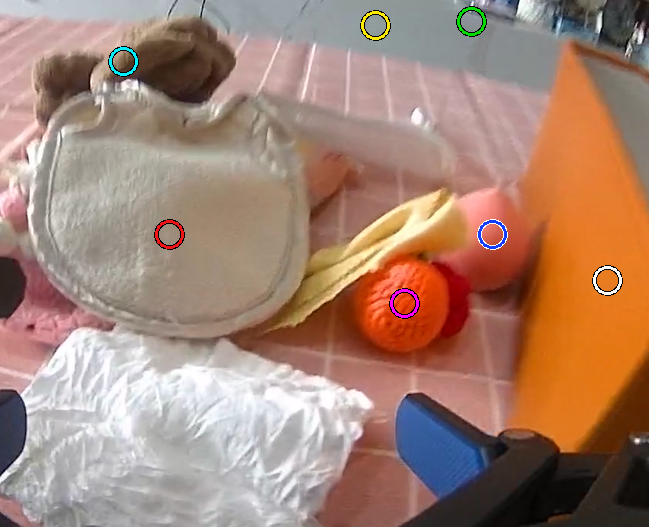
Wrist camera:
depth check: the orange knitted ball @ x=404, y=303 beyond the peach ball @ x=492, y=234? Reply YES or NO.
NO
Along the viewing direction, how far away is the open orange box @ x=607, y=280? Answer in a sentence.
The open orange box @ x=607, y=280 sits about 167 mm away.
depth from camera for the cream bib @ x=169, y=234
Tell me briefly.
Around 228 mm.
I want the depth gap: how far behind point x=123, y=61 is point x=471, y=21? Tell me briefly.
1169 mm behind.
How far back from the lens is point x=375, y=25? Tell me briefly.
Approximately 1513 mm.
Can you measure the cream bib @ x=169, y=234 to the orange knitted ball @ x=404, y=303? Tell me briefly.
Best guess: 100 mm.
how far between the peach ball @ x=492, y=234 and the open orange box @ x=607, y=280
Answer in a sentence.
It comes to 107 mm.
